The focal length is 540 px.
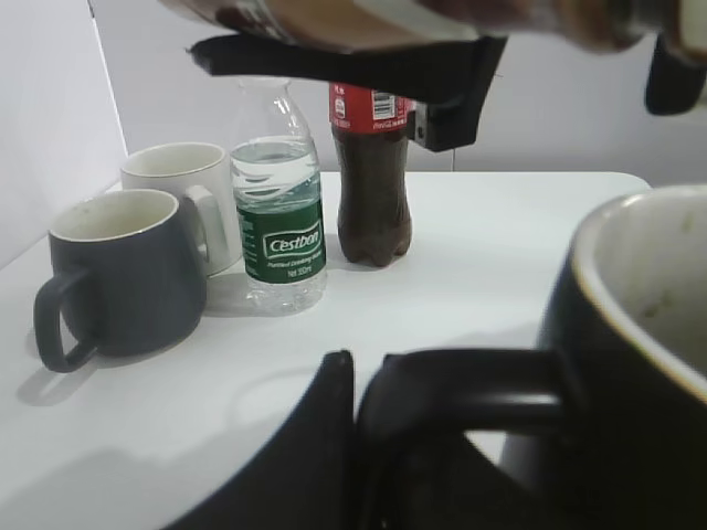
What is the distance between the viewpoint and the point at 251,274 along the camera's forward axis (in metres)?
0.37

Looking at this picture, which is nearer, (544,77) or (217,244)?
(217,244)

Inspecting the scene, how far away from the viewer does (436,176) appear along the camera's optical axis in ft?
1.98

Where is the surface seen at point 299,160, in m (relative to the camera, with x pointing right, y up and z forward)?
(-0.034, 0.054, 0.342)

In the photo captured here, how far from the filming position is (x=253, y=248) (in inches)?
14.02

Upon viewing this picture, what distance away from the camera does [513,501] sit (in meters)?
0.07

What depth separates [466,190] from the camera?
566mm

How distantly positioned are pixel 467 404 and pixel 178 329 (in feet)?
1.00

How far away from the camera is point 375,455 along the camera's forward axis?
8.3cm

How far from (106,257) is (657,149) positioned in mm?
575

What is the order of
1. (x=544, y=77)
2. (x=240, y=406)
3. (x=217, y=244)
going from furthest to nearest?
1. (x=544, y=77)
2. (x=217, y=244)
3. (x=240, y=406)

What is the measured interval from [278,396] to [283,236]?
101 mm

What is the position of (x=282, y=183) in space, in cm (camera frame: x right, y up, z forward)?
(-4.5, 3.9, 33.9)

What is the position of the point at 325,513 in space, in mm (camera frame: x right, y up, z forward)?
(-3, -31, 63)

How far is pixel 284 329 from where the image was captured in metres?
0.36

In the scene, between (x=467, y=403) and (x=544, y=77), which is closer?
(x=467, y=403)

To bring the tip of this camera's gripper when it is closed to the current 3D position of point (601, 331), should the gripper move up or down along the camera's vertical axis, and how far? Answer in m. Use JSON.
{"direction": "up", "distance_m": 0.024}

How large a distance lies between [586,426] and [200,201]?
1.139 ft

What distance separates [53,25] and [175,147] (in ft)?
0.65

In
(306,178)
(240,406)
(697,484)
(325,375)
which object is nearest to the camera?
(697,484)

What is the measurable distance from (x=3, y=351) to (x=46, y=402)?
71mm

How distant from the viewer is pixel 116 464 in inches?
10.68

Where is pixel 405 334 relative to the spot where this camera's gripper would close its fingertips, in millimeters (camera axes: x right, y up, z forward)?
(31, -23, 235)

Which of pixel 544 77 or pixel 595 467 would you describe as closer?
pixel 595 467

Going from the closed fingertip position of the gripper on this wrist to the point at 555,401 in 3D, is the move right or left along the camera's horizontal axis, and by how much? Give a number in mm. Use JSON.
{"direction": "right", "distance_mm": 25}

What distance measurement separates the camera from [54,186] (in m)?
0.53

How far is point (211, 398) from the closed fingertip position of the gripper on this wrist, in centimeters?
21.3
